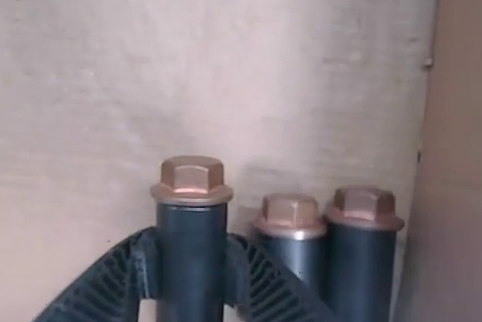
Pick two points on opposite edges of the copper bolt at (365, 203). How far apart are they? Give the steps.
Real size ≈ 1.2 cm
Endpoints: (363, 228), (368, 186)
Apparent size = √((368 − 363)² + (228 − 186)²) = 42 px
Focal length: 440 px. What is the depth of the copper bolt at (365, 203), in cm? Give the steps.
Distance from the camera = focal length × real size ÷ apparent size = 440 × 1.2 ÷ 42 = 12.6 cm
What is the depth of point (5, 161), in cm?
14.9
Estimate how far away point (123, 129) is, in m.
0.15
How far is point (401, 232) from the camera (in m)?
0.14
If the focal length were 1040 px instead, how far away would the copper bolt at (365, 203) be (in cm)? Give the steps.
Distance from the camera = focal length × real size ÷ apparent size = 1040 × 1.2 ÷ 42 = 29.7 cm
